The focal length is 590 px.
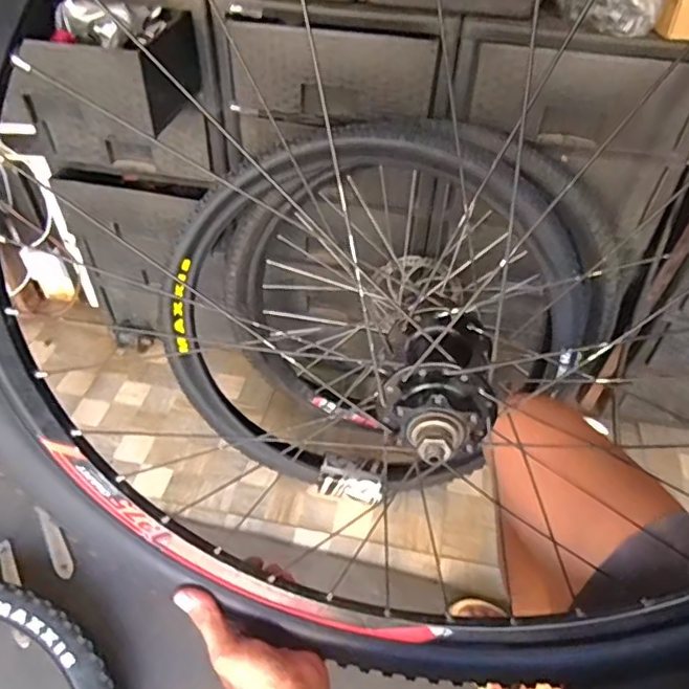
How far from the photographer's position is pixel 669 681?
1.547ft

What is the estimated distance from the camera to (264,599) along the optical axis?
0.520 meters

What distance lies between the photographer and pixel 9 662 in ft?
3.067

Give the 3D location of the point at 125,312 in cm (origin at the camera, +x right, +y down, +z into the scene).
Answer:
(-52.0, -7.6, 140.3)

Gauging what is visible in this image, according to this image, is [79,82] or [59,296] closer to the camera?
[79,82]

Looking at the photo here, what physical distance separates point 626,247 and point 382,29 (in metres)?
0.541

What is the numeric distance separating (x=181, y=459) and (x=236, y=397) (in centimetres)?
18.2

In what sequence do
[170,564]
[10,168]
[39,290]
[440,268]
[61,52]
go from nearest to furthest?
[170,564] < [61,52] < [440,268] < [10,168] < [39,290]

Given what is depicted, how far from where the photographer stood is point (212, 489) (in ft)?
3.875

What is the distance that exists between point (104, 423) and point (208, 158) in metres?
0.608

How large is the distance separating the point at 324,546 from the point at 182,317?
1.595ft

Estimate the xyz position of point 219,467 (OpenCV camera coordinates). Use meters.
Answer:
(-0.256, 0.252, 1.212)

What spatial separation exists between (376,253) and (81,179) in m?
0.583

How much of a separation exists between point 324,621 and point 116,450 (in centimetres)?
81.4

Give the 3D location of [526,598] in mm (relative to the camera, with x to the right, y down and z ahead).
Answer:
(208, 291, 678)

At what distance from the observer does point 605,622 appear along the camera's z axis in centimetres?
47.4

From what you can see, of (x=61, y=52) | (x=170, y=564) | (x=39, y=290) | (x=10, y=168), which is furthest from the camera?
(x=39, y=290)

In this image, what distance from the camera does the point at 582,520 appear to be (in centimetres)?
63.6

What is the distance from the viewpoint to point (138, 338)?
1.390 meters

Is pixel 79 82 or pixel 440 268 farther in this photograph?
pixel 440 268

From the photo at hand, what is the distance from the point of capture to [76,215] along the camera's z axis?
1179 mm

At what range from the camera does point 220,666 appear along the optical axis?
0.485 meters

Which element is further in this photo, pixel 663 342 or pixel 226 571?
pixel 663 342
